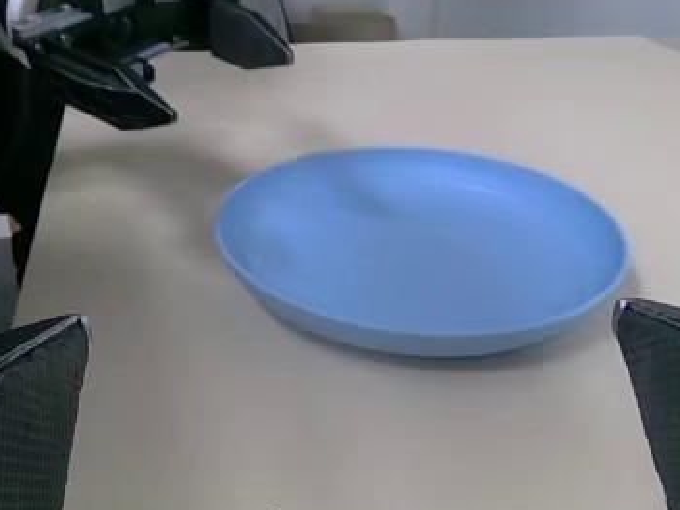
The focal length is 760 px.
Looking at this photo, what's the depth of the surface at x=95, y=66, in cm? The camera is separated from the surface at x=95, y=66 by 30.9 centimetres.
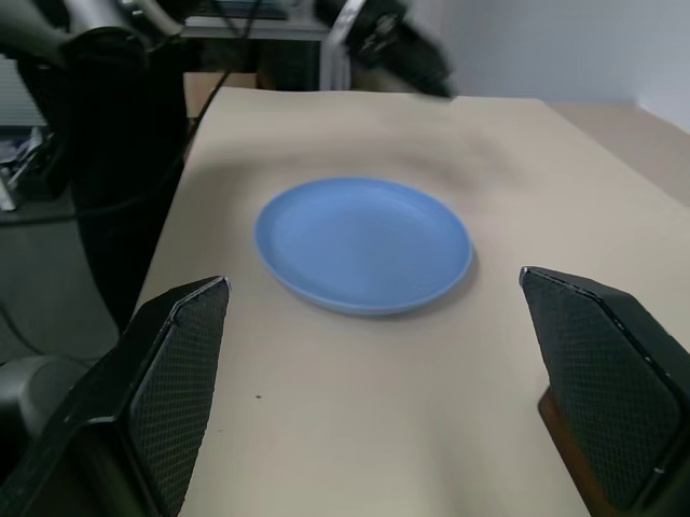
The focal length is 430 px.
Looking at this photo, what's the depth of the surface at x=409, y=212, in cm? The camera is separated from the surface at x=409, y=212 by 42.5 centimetres.
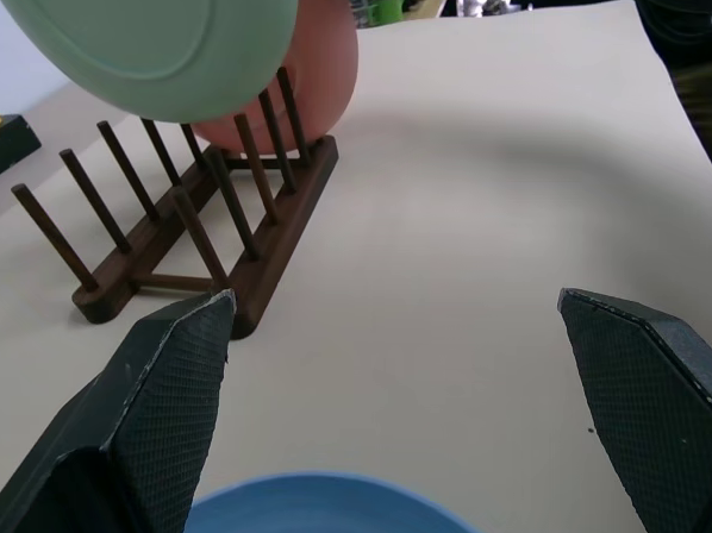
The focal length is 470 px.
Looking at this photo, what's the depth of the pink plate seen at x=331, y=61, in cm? The camera is separated from the pink plate seen at x=331, y=61 by 32.4 centimetres.
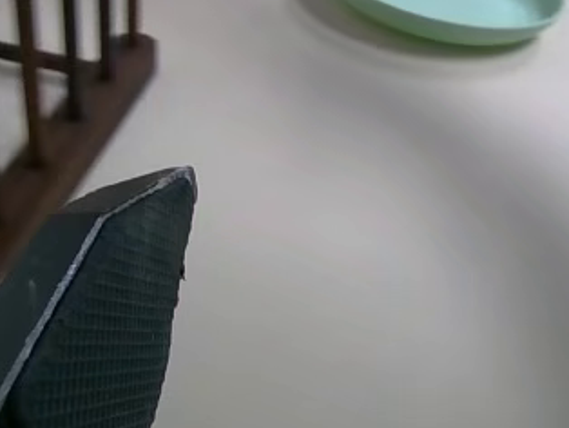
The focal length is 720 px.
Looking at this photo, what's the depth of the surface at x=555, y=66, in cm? The camera is separated from the surface at x=555, y=66 by 48.0 centimetres.
